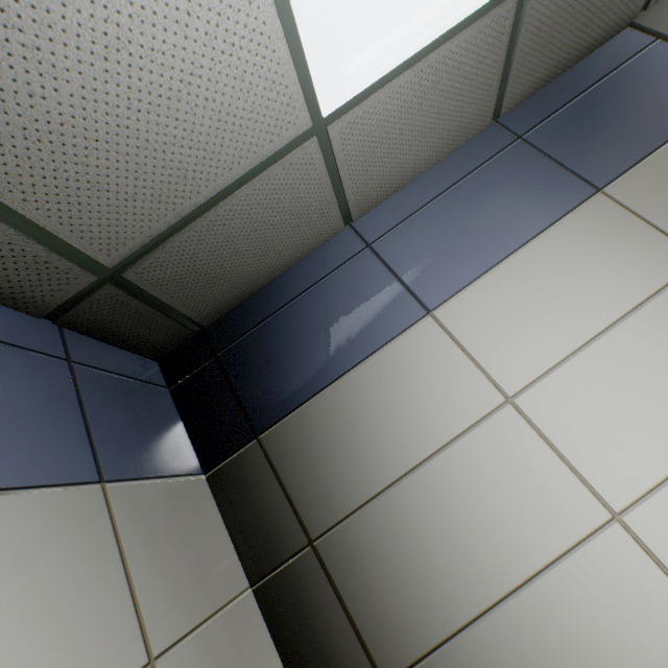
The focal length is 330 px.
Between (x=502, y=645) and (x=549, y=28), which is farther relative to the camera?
(x=549, y=28)

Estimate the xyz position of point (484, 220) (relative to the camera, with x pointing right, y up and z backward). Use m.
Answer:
(0.76, 0.57, -1.68)

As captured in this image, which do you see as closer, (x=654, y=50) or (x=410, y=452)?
(x=410, y=452)

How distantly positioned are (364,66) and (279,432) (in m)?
1.52

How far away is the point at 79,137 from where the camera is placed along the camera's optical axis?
93cm

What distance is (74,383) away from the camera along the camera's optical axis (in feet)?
4.00

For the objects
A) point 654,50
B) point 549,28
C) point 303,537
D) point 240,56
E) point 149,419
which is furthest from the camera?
point 654,50

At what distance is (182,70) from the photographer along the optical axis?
3.08 ft

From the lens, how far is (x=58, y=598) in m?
0.77

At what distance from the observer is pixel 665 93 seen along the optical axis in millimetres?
1685

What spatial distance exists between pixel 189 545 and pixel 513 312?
1.61 meters

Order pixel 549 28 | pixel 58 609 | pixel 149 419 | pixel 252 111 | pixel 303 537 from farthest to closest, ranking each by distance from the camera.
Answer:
pixel 549 28 → pixel 149 419 → pixel 303 537 → pixel 252 111 → pixel 58 609

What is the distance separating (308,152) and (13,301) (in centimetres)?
121

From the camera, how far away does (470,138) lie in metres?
1.86

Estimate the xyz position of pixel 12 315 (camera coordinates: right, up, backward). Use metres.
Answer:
(-1.12, 0.06, -1.16)

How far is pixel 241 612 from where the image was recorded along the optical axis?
1.23m

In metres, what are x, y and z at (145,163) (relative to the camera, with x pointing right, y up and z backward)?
(-0.60, 0.54, -1.06)

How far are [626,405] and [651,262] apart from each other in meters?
0.65

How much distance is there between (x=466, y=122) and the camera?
68.6 inches

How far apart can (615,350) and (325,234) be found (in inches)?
55.2

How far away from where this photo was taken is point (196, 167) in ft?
3.81

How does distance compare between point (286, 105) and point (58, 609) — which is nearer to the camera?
point (58, 609)

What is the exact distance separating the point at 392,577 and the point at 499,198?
1.78 m
